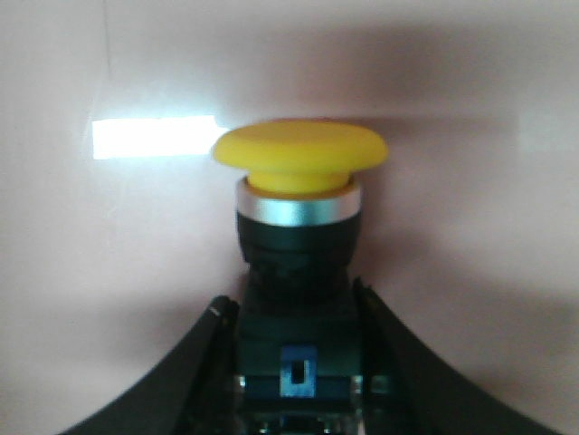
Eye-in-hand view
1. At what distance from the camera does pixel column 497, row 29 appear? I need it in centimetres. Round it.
~12 centimetres
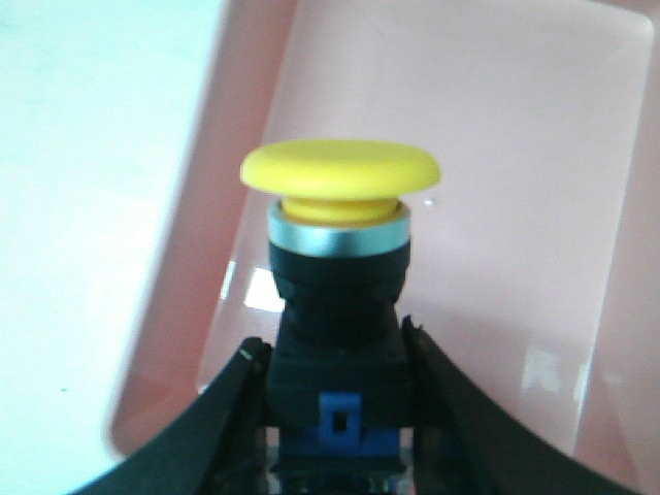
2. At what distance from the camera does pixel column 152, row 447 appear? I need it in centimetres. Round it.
~7 centimetres
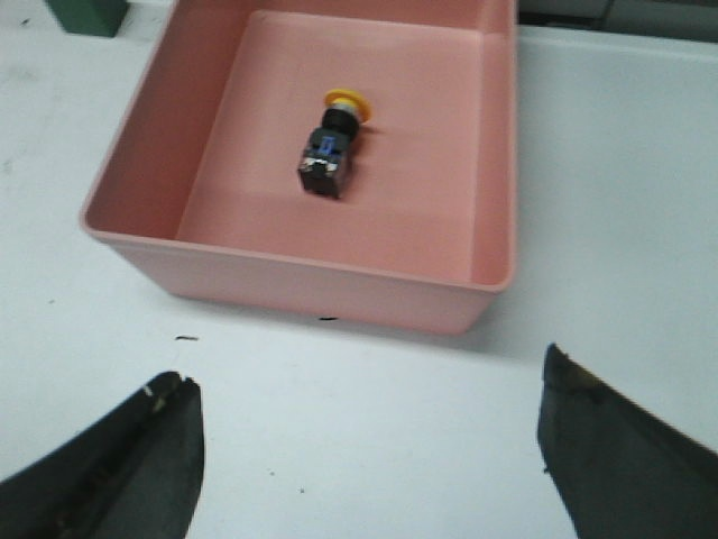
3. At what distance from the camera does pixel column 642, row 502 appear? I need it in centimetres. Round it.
~8 centimetres
